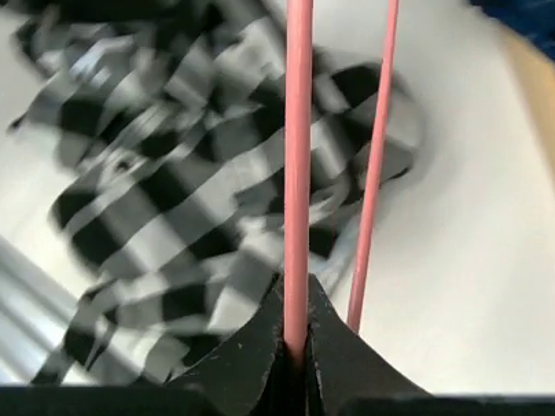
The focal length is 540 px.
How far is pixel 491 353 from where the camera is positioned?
414 mm

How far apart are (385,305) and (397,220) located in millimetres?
75

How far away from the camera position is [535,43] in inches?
16.39

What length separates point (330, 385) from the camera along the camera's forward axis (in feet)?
0.25

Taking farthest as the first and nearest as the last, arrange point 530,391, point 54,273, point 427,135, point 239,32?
1. point 54,273
2. point 427,135
3. point 530,391
4. point 239,32

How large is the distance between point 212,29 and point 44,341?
0.33 meters

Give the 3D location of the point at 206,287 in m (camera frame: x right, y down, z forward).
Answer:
(-0.057, 0.065, 0.442)

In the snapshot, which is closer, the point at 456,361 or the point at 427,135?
the point at 456,361

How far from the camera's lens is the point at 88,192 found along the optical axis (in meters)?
0.50

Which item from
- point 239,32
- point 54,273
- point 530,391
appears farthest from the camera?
point 54,273

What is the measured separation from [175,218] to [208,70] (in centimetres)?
14.6

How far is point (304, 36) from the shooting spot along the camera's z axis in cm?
9.4

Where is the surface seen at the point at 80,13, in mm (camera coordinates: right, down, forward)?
(-121, -120, 337)

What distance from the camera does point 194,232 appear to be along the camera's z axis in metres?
0.48

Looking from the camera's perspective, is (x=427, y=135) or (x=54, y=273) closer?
(x=427, y=135)

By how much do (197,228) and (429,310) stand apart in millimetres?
213

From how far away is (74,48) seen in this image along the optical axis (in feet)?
1.59

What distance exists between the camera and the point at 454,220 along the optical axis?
0.45m

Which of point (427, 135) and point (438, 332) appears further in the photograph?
point (427, 135)

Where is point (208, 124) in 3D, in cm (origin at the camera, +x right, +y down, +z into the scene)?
(-6.0, -7.3, 47.7)

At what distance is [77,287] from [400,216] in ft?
1.01

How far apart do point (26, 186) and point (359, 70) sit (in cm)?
36.0

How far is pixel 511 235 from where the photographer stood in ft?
1.43
